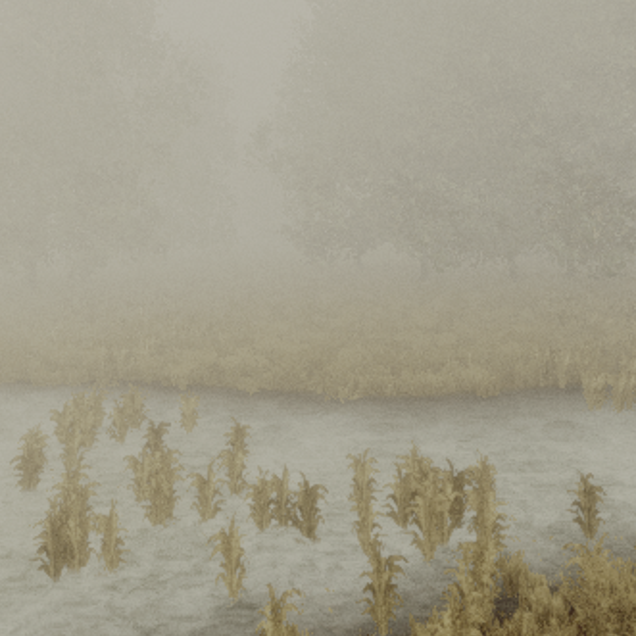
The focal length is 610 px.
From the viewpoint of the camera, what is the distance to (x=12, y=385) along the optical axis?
14.3 meters

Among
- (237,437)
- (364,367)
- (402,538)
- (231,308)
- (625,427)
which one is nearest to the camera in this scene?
(402,538)

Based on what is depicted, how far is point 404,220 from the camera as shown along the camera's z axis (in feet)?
85.4

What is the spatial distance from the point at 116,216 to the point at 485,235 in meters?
16.3

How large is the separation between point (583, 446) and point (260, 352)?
300 inches

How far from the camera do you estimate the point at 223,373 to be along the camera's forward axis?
14.4 metres

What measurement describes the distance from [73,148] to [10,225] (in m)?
4.39

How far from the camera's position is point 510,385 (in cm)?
1373

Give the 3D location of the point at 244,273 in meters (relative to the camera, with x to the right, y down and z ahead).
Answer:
(-4.05, -2.65, 34.11)

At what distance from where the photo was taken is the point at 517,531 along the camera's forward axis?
801 centimetres

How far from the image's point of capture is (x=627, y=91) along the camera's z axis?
918 inches

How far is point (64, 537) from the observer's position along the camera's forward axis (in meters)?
6.94

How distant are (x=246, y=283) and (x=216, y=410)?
18.5m

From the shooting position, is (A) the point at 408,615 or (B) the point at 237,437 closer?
(A) the point at 408,615

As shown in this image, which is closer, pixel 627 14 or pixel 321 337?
pixel 321 337

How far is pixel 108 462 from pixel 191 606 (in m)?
4.23

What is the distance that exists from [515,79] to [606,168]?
5.04 metres

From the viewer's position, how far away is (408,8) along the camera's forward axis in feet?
91.6

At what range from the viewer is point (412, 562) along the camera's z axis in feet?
24.2

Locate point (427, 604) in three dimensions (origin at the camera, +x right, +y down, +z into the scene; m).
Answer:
(1.06, 2.69, 6.58)

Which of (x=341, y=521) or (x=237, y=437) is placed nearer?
(x=341, y=521)

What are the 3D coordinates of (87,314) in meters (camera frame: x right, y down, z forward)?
(-7.57, -0.26, 20.35)

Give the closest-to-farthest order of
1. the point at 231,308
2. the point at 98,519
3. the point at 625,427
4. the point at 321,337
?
the point at 98,519 < the point at 625,427 < the point at 321,337 < the point at 231,308
